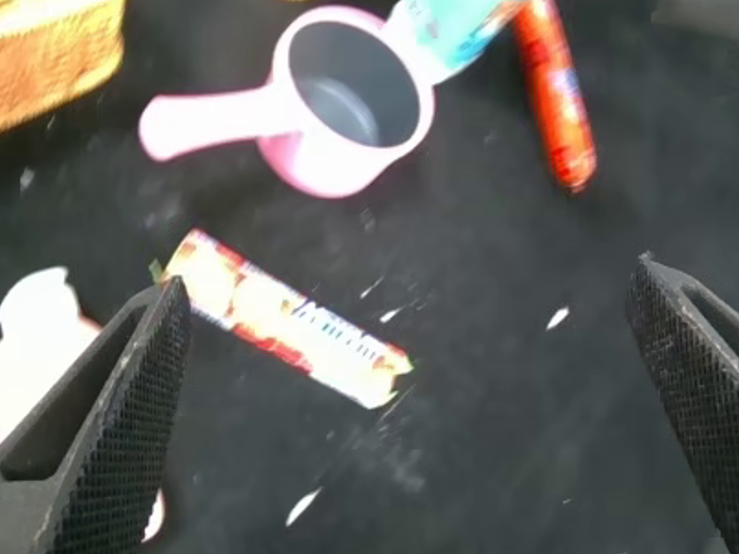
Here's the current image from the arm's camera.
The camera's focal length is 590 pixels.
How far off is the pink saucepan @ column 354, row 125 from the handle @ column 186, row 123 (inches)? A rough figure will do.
I get 5 in.
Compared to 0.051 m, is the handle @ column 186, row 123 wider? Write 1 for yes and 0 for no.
0
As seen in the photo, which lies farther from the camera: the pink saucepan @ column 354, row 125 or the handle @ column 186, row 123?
Farther: the pink saucepan
